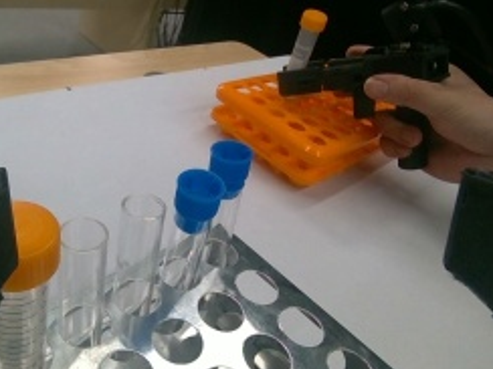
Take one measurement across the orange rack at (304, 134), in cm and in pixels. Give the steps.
Real size ≈ 15.2 cm
Edges: (215, 107), (366, 154)
Size in the image = sqrt((366 - 215)^2 + (154 - 107)^2) = 158 px
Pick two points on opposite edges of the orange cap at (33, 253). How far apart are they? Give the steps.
Real size ≈ 2.0 cm
Edges: (30, 287), (38, 207)
Size in the image = sqrt((38 - 30)^2 + (287 - 207)^2) = 80 px
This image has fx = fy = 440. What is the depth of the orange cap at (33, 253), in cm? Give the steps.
Distance from the camera = focal length * real size / size in the image = 440 * 2.0 / 80 = 11.0 cm
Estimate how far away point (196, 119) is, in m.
0.450
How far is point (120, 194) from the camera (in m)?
0.329
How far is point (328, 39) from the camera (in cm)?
128.2
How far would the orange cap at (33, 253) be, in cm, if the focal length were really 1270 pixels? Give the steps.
Distance from the camera = focal length * real size / size in the image = 1270 * 2.0 / 80 = 31.8 cm
